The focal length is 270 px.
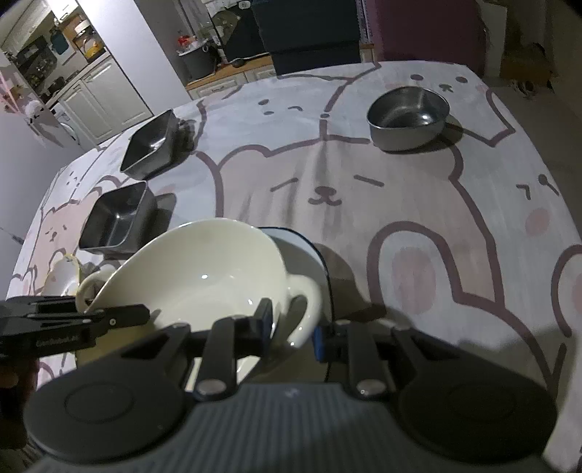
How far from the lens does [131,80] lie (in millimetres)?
1664

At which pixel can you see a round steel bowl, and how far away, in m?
[407,115], 0.303 m

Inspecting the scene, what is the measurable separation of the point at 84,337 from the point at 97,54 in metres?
2.568

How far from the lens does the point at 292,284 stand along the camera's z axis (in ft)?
0.455

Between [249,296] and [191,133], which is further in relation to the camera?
[191,133]

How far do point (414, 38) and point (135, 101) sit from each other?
2.302 metres

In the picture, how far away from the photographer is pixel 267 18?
743 millimetres

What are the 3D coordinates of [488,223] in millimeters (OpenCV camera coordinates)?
(202, -24, 223)

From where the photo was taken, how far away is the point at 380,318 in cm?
21.5

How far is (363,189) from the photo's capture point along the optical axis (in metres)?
0.283

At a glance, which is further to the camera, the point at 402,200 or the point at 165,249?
the point at 402,200

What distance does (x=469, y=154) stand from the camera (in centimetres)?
26.7

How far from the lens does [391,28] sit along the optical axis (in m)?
1.120

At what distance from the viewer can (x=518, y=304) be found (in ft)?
0.590

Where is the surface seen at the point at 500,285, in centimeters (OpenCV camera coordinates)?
(19.4, 3.5, 19.4)

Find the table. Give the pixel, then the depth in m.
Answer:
[399,204], 0.262 m

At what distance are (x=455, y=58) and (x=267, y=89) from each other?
172.2cm

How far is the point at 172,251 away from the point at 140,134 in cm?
38.3

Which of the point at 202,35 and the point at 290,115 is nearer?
the point at 290,115
